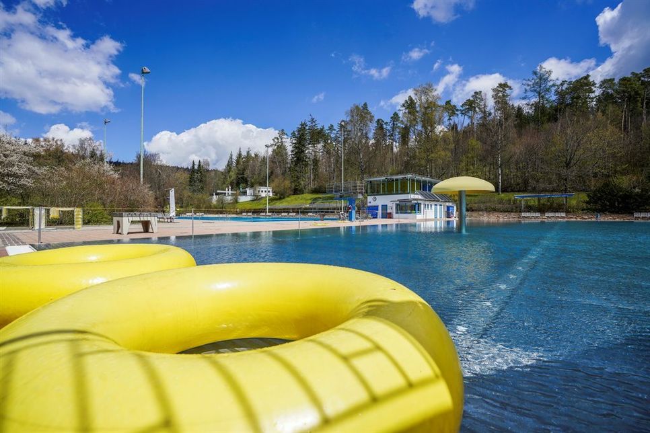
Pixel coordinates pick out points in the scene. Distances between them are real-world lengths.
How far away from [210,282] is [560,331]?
3316 mm

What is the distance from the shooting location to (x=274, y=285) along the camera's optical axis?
7.13 feet

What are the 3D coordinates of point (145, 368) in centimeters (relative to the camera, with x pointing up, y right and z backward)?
(-45, -53, -96)

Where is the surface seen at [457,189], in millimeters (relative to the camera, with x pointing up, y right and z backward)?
(1258, 6134, -14914)

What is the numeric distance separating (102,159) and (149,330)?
1775 inches

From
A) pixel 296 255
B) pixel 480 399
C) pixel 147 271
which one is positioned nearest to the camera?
pixel 480 399

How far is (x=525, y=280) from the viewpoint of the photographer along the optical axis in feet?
17.6

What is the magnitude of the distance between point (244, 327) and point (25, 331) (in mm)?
1172

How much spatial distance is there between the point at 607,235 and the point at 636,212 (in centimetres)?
1992

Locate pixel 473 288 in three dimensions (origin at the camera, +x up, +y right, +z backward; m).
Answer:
(-1.09, 2.23, -4.86)

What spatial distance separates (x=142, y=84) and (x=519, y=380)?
83.1ft

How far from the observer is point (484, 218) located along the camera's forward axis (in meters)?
33.5

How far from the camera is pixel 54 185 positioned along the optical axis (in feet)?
55.3

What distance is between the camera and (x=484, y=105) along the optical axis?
162ft

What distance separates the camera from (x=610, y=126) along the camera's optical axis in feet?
130

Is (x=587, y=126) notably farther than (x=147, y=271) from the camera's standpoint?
Yes

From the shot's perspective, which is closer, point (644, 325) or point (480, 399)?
point (480, 399)

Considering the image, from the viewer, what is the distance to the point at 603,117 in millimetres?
40406

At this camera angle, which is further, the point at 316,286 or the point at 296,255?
the point at 296,255

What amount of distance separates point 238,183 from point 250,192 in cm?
1029

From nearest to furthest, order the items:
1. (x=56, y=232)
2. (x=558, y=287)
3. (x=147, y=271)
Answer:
(x=147, y=271) → (x=558, y=287) → (x=56, y=232)

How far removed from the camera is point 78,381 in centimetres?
90

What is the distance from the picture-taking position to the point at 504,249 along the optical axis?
9.45m
